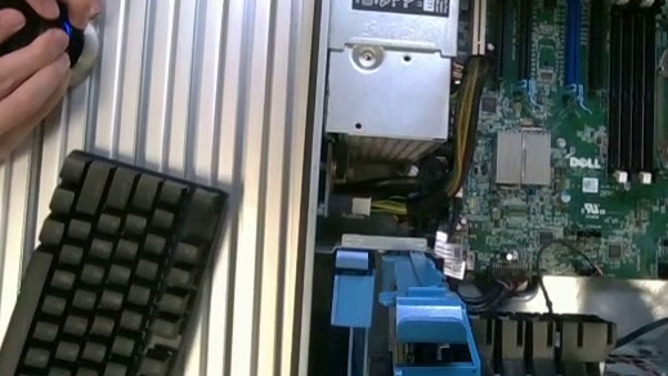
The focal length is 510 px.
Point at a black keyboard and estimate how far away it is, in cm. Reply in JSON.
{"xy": [129, 235], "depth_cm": 37.4}
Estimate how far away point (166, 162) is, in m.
0.41
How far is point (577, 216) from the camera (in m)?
0.41
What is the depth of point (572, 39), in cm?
41.6
